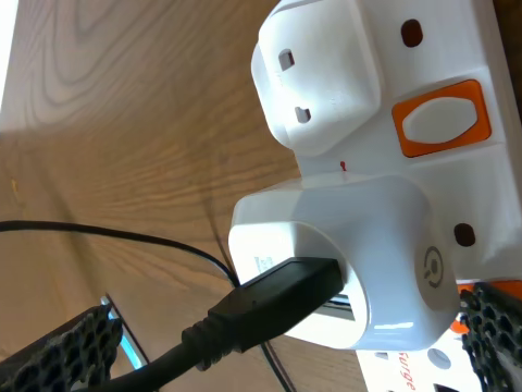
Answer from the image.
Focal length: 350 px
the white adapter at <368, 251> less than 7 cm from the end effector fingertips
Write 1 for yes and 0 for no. 1
